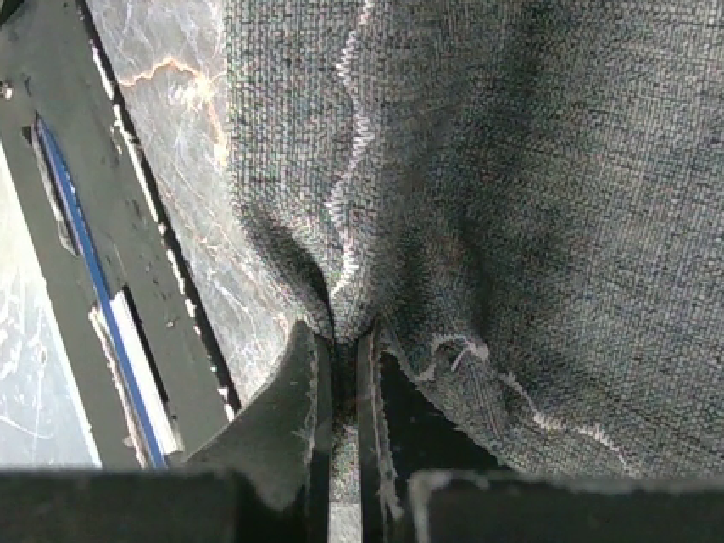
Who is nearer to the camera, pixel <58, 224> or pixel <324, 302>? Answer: pixel <324, 302>
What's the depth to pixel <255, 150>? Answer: approx. 119 millimeters
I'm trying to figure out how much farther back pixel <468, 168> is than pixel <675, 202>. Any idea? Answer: approx. 20 millimeters
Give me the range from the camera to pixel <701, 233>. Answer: approx. 124 millimeters
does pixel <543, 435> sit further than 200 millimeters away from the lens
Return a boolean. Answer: false
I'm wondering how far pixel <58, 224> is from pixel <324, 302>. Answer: approx. 239 millimeters
